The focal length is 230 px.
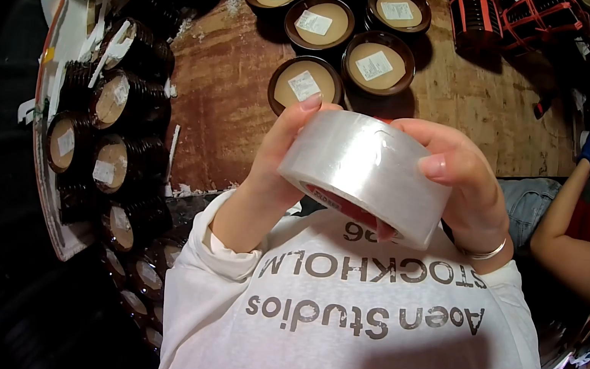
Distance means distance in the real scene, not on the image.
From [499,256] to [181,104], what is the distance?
2.619ft

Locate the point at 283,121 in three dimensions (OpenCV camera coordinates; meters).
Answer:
(-0.009, -0.043, 0.156)

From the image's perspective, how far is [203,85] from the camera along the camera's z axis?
0.594 m

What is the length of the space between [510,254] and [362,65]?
17.32 inches

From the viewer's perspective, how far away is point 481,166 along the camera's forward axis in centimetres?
8.7

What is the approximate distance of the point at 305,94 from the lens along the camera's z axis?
1.517 feet

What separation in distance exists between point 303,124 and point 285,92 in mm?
350

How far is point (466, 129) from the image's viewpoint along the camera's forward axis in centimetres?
49.3

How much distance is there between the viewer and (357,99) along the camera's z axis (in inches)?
21.11

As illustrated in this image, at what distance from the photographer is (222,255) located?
23.8cm

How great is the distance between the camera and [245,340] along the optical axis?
0.499 ft

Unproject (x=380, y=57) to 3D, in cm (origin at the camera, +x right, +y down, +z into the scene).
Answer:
(17.4, -27.6, 42.2)

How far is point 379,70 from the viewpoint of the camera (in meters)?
0.431

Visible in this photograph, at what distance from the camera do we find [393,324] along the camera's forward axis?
143mm

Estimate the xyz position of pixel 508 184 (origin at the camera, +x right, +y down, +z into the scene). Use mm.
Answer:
(573, -9, 433)
